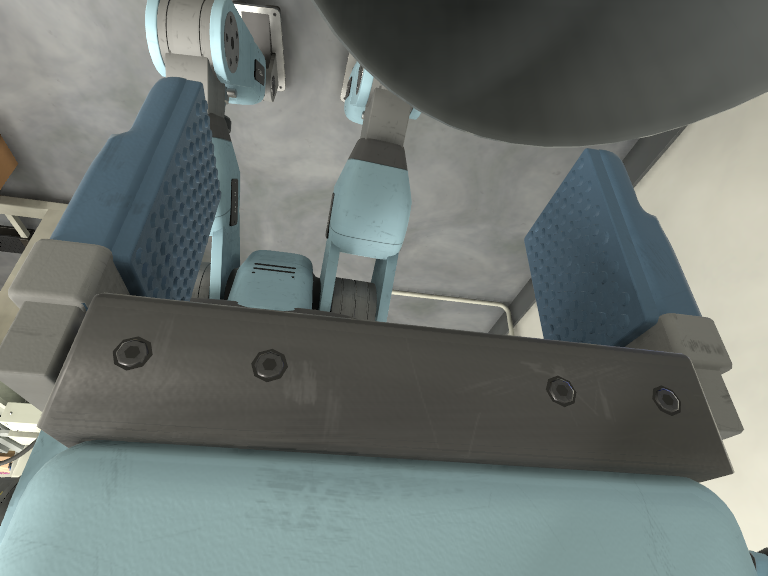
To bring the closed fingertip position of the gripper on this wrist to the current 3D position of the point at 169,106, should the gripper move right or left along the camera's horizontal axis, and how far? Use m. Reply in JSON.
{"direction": "left", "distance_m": 0.048}

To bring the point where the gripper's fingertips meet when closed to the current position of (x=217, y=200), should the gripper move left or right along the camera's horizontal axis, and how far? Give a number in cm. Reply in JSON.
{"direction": "left", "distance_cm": 5.0}

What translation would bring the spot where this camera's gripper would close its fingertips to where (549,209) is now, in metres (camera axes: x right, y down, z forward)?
(0.046, 0.009, 0.005)

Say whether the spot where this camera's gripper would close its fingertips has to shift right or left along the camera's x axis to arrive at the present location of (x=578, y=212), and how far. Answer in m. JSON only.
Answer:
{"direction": "right", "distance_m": 0.048}

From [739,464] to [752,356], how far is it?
0.24 meters

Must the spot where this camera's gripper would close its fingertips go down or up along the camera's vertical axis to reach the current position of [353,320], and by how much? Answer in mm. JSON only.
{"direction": "down", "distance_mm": 37}

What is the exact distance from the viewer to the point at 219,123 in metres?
0.79

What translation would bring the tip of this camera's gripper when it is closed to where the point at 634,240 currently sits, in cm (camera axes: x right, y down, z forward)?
(5.3, 2.1, -2.7)

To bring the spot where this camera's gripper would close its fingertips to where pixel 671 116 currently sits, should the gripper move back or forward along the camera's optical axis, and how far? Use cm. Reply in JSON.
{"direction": "forward", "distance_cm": 9.3}

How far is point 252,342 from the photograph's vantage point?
6.4 cm

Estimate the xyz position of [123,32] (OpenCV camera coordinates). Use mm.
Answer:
(-694, -680, 1219)

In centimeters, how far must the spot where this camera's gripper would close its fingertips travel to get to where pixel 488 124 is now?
12.3

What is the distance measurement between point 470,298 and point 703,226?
1168 mm

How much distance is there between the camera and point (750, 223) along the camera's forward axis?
1063 mm

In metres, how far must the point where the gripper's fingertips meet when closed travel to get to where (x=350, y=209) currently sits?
0.66

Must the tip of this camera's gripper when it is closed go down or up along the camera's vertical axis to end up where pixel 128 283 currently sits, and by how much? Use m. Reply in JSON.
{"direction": "down", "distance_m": 0.031}

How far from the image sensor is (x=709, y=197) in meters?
1.19

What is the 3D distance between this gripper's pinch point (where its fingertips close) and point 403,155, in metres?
0.71

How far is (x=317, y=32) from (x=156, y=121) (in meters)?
1.29

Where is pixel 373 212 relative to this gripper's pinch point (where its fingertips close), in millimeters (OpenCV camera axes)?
(-20, -97, 657)
